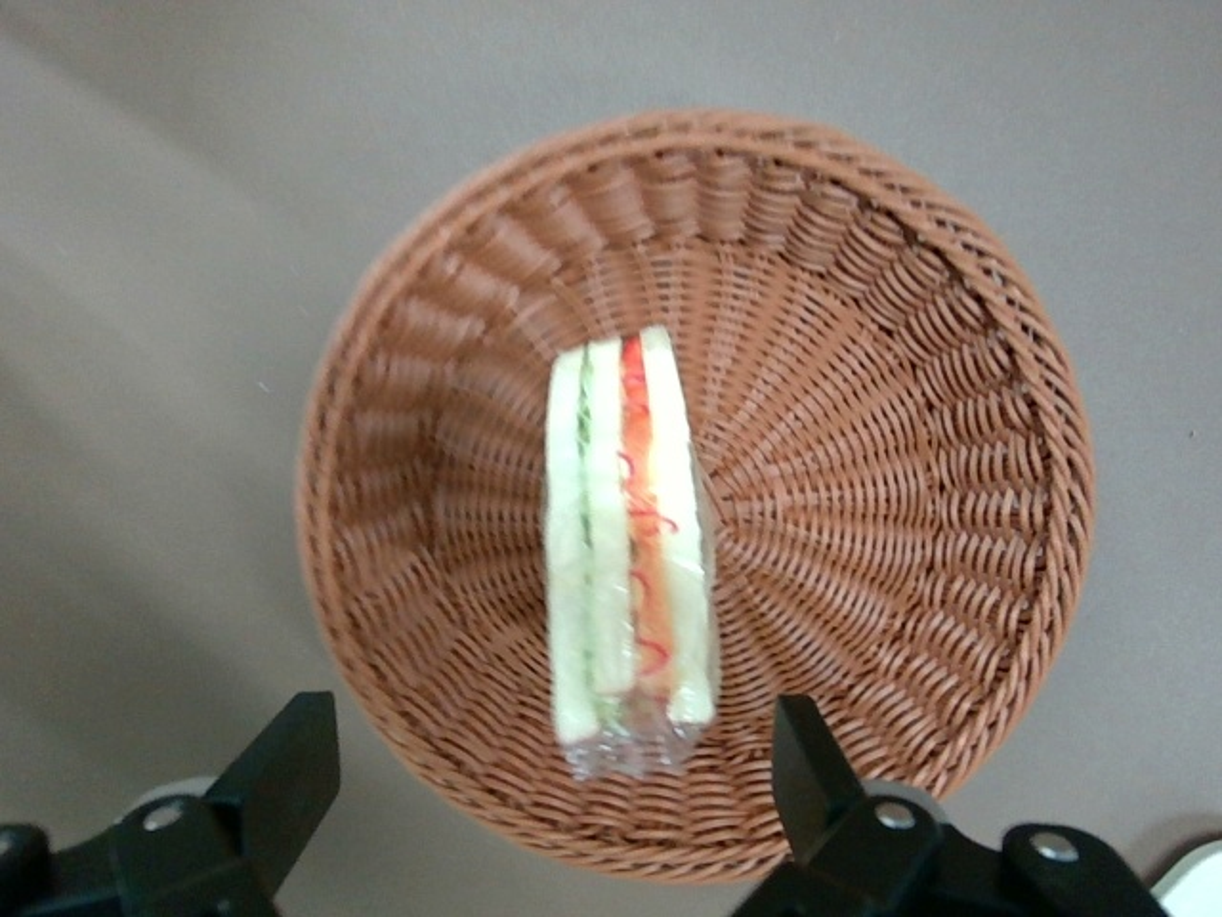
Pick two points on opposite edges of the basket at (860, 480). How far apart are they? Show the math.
Physical span ≈ 28.8 cm
Edge pixels: (332, 646), (1054, 334)
Span in the image = √((1054 - 332)² + (646 - 334)²) = 787 px
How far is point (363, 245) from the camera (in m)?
0.32
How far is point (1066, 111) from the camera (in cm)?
29.5
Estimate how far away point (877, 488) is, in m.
0.31
